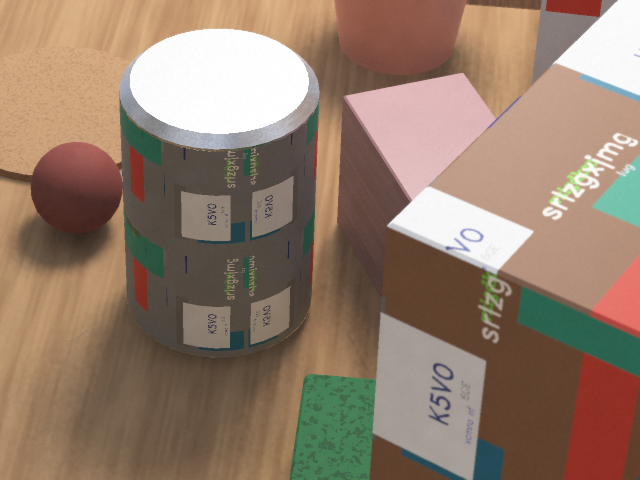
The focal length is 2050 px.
**Question:** If you measured straight from the ball at x=76, y=187 to the can at x=219, y=191 with a ruler, what would you get?
**Answer:** 10.8 cm.

**Question:** How far back from the lens is the spot at x=195, y=196?
**Answer:** 74.5 cm.

**Question:** Which object lies further away from the lens, the spot at x=519, y=380 or the can at x=219, y=191?
**Answer:** The can at x=219, y=191.

**Question:** What's the length of the vector from the spot at x=194, y=336 to the spot at x=54, y=236?
**Answer:** 9.8 cm.

